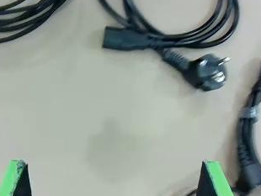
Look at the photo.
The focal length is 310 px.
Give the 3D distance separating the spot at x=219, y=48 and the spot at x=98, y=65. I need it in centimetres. 14.6
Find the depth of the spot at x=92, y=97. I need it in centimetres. 30.3
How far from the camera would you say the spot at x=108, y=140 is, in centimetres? 30.2
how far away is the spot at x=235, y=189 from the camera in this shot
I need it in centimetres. 32.5
